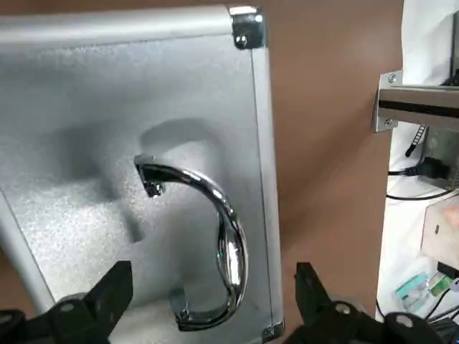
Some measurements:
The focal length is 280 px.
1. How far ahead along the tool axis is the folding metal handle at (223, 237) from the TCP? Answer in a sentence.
In the pointing direction, the distance still to close between the jaws and the folding metal handle at (223, 237) is 0.2 inches.
